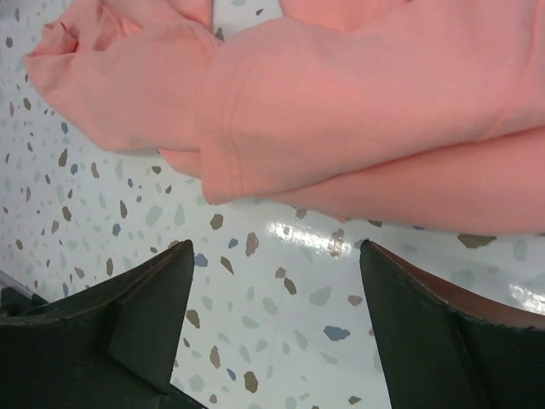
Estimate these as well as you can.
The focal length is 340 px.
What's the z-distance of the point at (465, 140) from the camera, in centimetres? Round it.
Roughly 16 cm

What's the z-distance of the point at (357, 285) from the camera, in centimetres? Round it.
Roughly 23 cm

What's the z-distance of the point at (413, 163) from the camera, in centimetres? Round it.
Roughly 18 cm

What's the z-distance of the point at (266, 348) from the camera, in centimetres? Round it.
Roughly 27 cm

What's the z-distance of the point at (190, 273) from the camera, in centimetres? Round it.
Roughly 14 cm

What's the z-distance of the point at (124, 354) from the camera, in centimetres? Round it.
Roughly 8 cm

